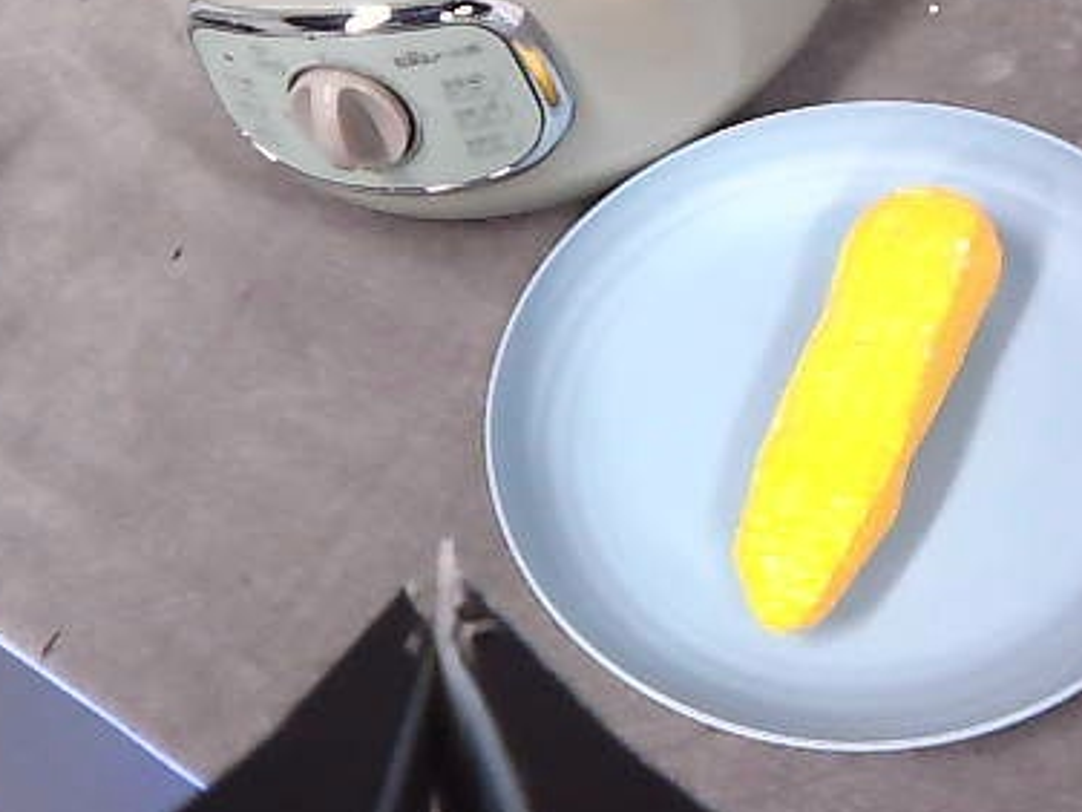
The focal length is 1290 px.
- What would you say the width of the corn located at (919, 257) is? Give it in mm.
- roughly 36 millimeters
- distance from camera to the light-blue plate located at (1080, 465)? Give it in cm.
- roughly 35 centimeters
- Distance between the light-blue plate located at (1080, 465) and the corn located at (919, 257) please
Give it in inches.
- roughly 3 inches
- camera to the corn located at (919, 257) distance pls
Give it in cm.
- roughly 35 centimeters
